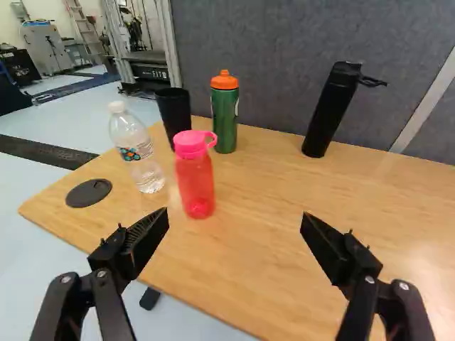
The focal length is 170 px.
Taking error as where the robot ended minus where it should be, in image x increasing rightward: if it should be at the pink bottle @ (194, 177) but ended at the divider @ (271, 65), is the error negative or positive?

Positive.

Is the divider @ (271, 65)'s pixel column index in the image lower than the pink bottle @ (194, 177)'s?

No.

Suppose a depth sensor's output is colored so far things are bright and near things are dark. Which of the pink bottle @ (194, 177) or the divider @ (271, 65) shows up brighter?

The divider.

